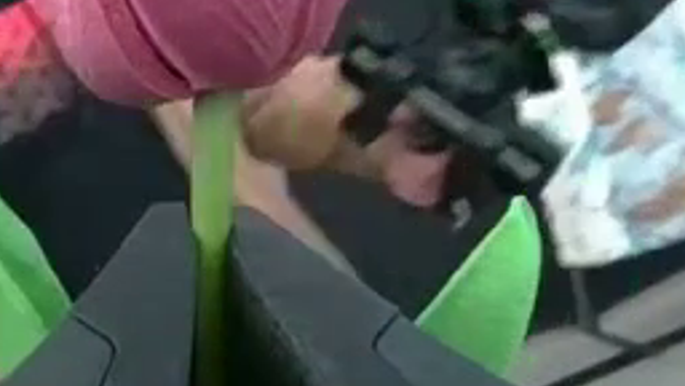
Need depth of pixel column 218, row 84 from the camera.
The distance between the lens and pixel column 218, row 84 is 8.9 cm.
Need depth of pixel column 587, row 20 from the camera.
The distance between the lens and pixel column 587, row 20 is 76.6 cm.
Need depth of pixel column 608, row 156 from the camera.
The distance between the lens and pixel column 608, row 156 is 289.5 cm.
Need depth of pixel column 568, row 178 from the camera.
The distance between the lens and pixel column 568, row 178 is 280.2 cm.
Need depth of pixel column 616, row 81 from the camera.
The distance between the lens and pixel column 616, row 81 is 290.5 cm.
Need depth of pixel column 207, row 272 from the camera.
The distance between the lens and pixel column 207, row 272 is 9.9 cm.
